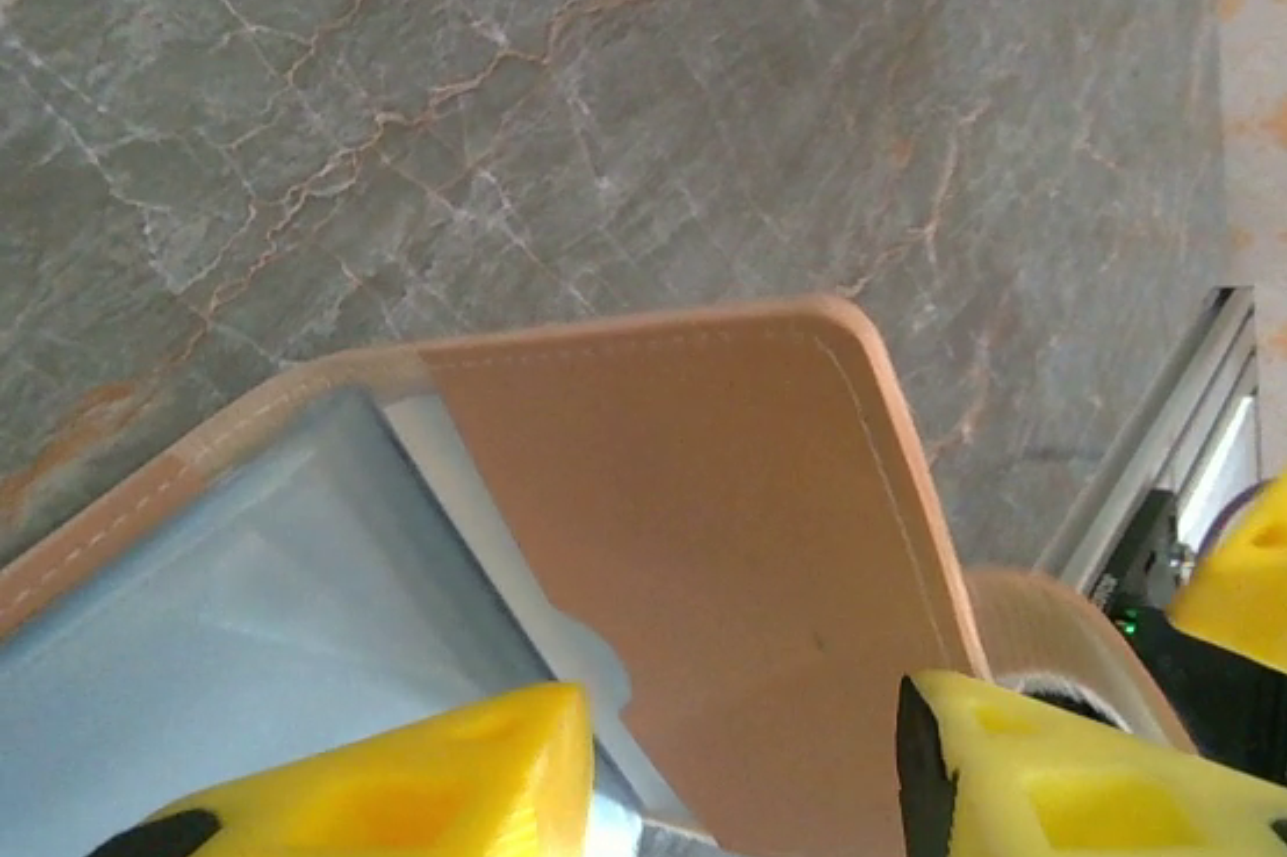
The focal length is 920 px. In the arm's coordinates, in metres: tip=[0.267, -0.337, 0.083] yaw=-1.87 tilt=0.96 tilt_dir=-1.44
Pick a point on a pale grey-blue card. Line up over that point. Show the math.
Pale grey-blue card: pixel (210, 639)
Going straight down, the gripper lands at: (376, 589)
Gap right in the image ≈ -0.024 m
Gap up in the image ≈ 0.000 m
Image right, in the arm's axes = (cos(yaw), sin(yaw)) = (cos(-1.87), sin(-1.87)) = (-0.295, -0.956)
Image up, in the arm's axes = (-sin(yaw), cos(yaw)) = (0.956, -0.295)
Move = gap right · image right + gap up · image up = -0.024 · (-0.295, -0.956) + 0.000 · (0.956, -0.295) = (0.007, 0.023) m
New position = tip + move = (0.267, -0.337) + (0.007, 0.023) = (0.274, -0.314) m
Length of the move = √(0.007² + 0.023²) = 0.024 m
Lined up before the move (within 0.02 m)? 0.024 ≥ 0.02, so no
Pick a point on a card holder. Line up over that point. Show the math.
Card holder: pixel (695, 567)
Going straight down, the gripper lands at: (376, 589)
Gap right in the image ≈ 0.013 m
Gap up in the image ≈ 0.010 m
Image right, in the arm's axes = (cos(yaw), sin(yaw)) = (cos(-1.87), sin(-1.87)) = (-0.295, -0.956)
Image up, in the arm's axes = (-sin(yaw), cos(yaw)) = (0.956, -0.295)
Move = gap right · image right + gap up · image up = 0.013 · (-0.295, -0.956) + 0.010 · (0.956, -0.295) = (0.006, -0.015) m
New position = tip + move = (0.267, -0.337) + (0.006, -0.015) = (0.273, -0.352) m
Length of the move = √(0.006² + (-0.015)²) = 0.016 m
Lined up before the move (within 0.02 m)? 0.016 < 0.02, so yes
